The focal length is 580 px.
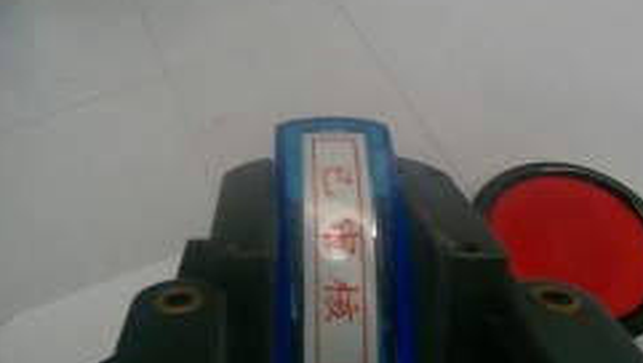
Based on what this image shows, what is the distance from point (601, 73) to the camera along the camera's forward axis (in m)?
0.263

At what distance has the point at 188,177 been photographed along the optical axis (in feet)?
0.785

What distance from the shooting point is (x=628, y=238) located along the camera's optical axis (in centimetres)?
20.7

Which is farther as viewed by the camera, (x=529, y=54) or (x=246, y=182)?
(x=529, y=54)

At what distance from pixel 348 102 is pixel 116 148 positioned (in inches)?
4.09

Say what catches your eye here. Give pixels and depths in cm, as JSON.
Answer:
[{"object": "blue rectangular stamp", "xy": [337, 257], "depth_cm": 8.8}]

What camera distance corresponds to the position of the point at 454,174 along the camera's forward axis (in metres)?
0.237

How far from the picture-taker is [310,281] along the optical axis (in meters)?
0.086

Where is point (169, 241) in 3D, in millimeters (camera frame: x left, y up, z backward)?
(60, -23, -224)

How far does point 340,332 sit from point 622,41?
247mm

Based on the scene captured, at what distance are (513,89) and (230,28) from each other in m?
0.136

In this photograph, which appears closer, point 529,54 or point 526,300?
point 526,300

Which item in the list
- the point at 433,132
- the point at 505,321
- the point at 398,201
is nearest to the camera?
the point at 505,321

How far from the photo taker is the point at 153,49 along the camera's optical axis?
278 millimetres

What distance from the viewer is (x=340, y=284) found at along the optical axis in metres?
0.087

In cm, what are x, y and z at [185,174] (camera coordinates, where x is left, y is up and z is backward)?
(5.7, 0.3, -24.0)

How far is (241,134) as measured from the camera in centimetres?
25.0

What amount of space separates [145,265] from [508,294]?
0.563 ft
